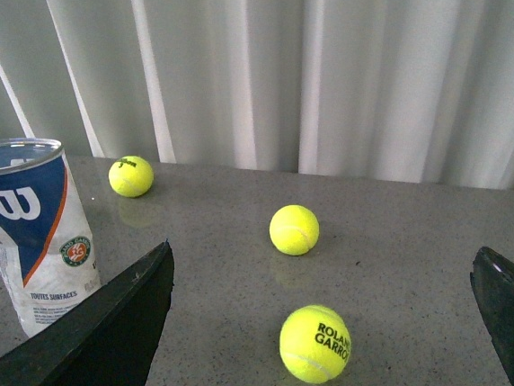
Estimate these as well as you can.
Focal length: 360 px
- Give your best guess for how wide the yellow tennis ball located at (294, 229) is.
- Approximately 6 centimetres.
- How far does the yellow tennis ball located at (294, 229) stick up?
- I'd say 6 centimetres.
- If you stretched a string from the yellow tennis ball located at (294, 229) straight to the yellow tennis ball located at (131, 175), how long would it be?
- Best guess: 29 centimetres.
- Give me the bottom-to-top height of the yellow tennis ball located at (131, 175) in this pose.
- It stands 6 centimetres high.
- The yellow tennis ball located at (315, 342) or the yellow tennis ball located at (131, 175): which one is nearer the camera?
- Looks like the yellow tennis ball located at (315, 342).
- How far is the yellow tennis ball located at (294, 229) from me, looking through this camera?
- I'd say 46 centimetres.
